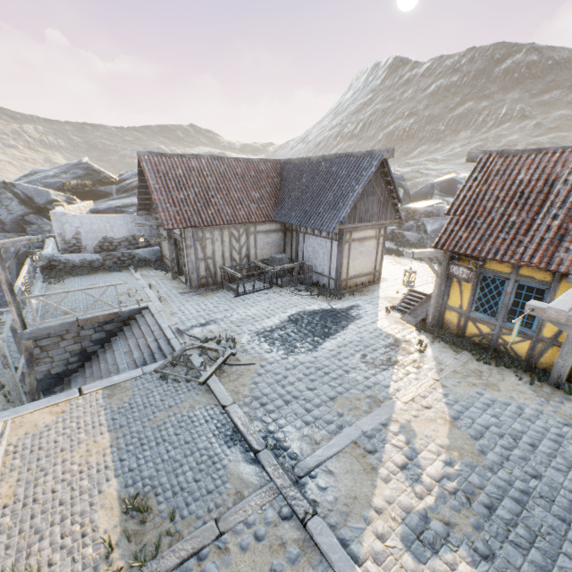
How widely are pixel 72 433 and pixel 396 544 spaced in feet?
20.5

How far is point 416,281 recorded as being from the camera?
14883 millimetres

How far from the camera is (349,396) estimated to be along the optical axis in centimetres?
691

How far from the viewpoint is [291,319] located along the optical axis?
1071cm

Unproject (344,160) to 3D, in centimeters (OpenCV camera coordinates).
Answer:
(266, -570, 1298)

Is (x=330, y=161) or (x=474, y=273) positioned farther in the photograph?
(x=330, y=161)

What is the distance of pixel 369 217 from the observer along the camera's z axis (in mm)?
12906

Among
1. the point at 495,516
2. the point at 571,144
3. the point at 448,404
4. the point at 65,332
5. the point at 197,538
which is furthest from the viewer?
the point at 571,144

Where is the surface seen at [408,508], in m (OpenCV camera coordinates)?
(1.95, 3.54, 4.54)

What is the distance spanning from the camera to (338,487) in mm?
4852

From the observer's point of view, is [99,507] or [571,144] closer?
[99,507]

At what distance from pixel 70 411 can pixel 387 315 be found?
33.2ft

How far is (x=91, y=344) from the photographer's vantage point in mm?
11055

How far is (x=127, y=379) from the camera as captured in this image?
7430mm

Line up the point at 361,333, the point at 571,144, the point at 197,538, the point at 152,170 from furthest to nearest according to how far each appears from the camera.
the point at 571,144 → the point at 152,170 → the point at 361,333 → the point at 197,538

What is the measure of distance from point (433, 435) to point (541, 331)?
14.7 feet

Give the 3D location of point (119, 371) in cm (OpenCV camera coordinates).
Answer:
(-566, 290, 970)

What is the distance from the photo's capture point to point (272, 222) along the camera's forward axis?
14719mm

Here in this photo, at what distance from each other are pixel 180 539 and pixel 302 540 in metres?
1.76

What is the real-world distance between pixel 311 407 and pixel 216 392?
90.1 inches

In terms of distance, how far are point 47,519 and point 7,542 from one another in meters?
0.45

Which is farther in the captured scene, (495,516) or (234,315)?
(234,315)

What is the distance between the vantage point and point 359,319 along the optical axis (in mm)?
10766
